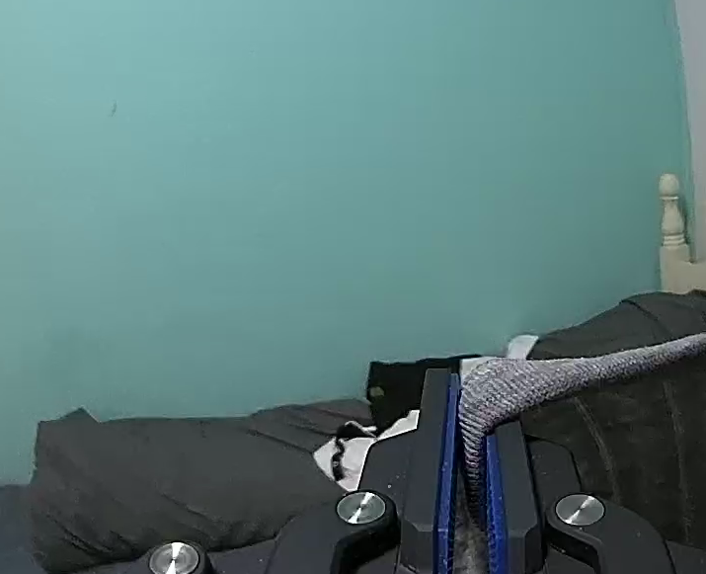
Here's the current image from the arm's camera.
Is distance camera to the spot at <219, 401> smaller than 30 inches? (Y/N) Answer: N
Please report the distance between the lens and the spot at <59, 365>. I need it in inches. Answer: The spot at <59, 365> sits about 55.3 inches away.
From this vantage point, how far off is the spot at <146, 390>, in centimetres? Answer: I'd estimate 145.2 centimetres.
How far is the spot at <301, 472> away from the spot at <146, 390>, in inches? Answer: I get 18.2 inches.
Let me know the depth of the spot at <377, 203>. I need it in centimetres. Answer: Maybe 144.5 centimetres.
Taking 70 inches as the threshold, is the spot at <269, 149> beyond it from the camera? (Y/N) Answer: N
